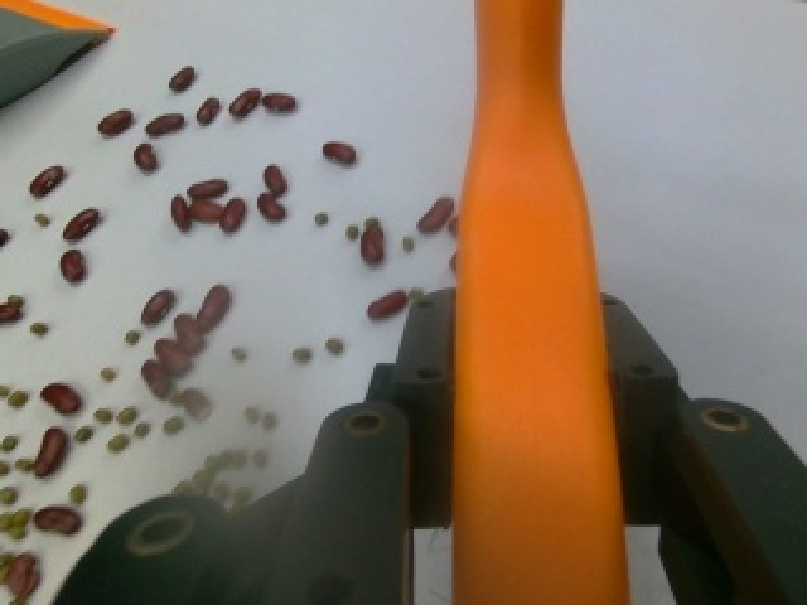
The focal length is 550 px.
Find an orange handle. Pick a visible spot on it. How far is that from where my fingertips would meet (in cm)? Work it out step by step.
Where the fingertips would meet: at (509, 333), depth: about 11.2 cm
Orange handle: at (535, 472), depth: about 7.2 cm
Ahead = object depth - fingertip depth = 7.2 - 11.2 = -4.0 cm
Right of the fingertips: about 0.0 cm
Down from the fingertips: about 1.6 cm
Distance = sqrt(ahead^2 + right^2 + down^2) = sqrt((-4.0)^2 + 0.0^2 + 1.6^2) = 4.3 cm
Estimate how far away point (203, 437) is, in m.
0.170
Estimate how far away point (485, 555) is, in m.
0.068
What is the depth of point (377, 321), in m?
0.184
